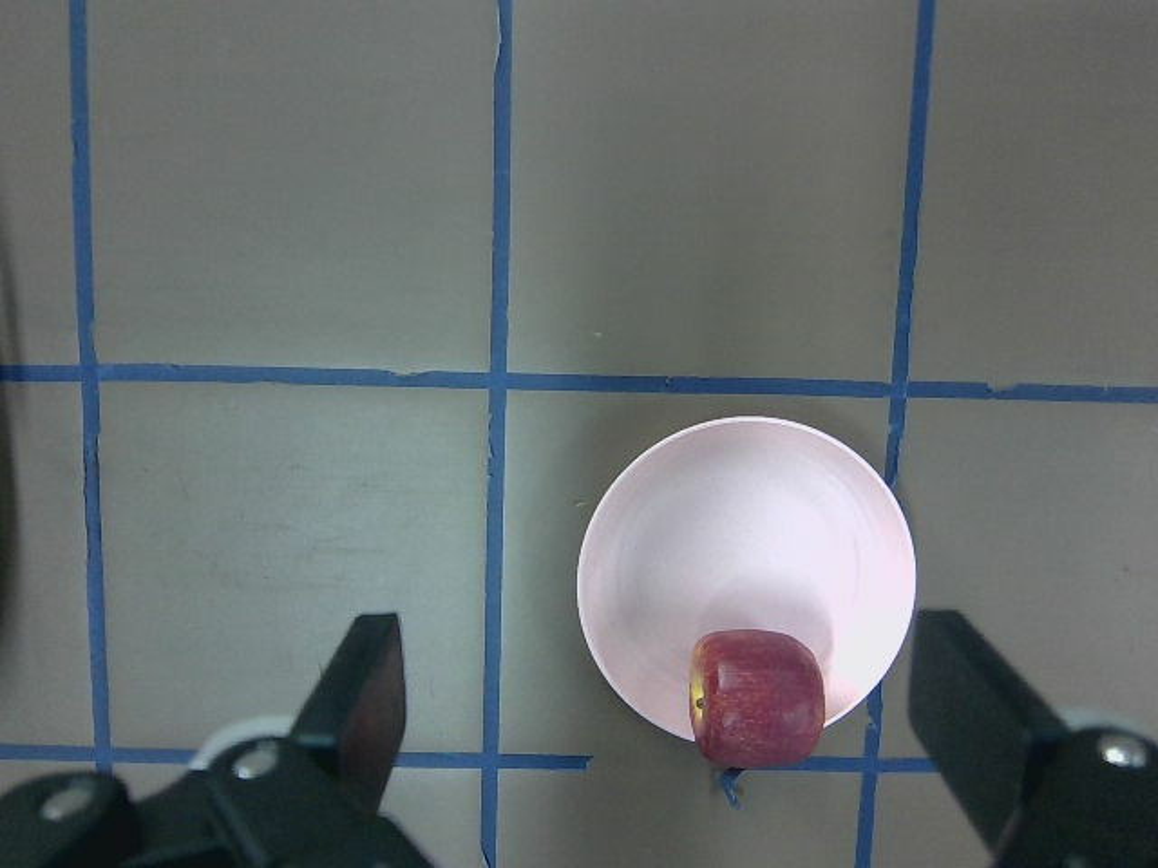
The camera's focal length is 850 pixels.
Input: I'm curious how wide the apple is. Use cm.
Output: 7.3
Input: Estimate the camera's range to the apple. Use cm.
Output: 44.9
